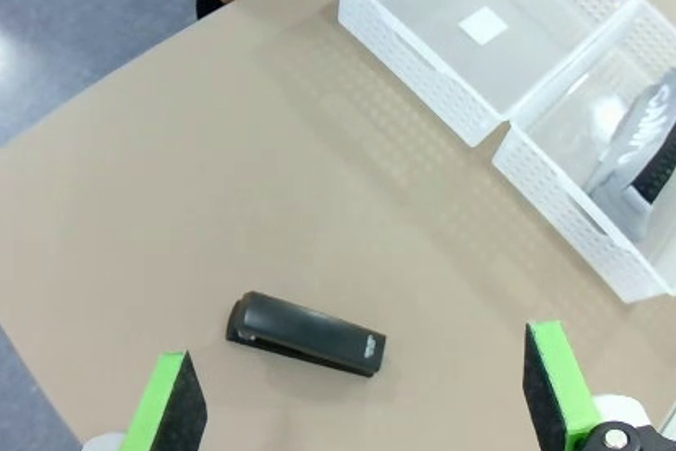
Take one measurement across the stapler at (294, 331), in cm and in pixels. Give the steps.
Real size ~ 11.7 cm
Endpoints: (230, 313), (382, 356)
Size in pixels = sqrt((382 - 230)**2 + (356 - 313)**2) = 158 px
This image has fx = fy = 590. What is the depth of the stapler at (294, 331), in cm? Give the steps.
Depth = focal length * real size / size in pixels = 590 * 11.7 / 158 = 43.7 cm
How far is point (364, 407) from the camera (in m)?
0.443
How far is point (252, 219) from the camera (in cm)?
49.6
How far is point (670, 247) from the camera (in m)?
0.524
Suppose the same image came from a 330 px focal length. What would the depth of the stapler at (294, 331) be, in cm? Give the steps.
Depth = focal length * real size / size in pixels = 330 * 11.7 / 158 = 24.4 cm
